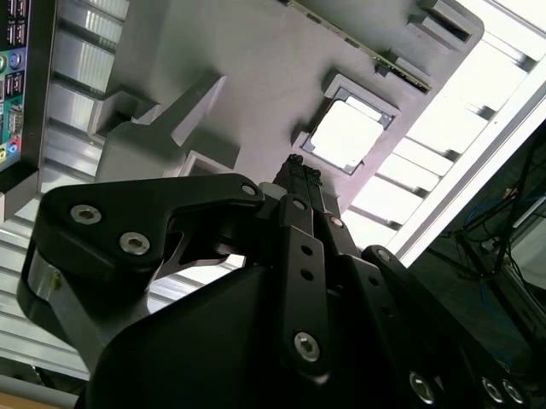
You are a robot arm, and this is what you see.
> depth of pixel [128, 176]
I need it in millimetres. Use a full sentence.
Relative to the camera, pixel [128, 176] sits at a depth of 134 mm.
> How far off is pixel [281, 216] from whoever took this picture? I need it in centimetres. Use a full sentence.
The distance from the camera to pixel [281, 216] is 10.9 cm.
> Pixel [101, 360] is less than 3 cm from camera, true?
No
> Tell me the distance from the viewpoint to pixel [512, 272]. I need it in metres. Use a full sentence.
The distance between the lens and pixel [512, 272] is 1.014 m.
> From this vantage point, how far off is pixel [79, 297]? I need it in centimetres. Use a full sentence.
Pixel [79, 297] sits 6.7 cm from the camera.
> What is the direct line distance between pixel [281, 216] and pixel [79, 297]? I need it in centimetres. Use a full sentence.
Pixel [281, 216] and pixel [79, 297] are 6.1 cm apart.
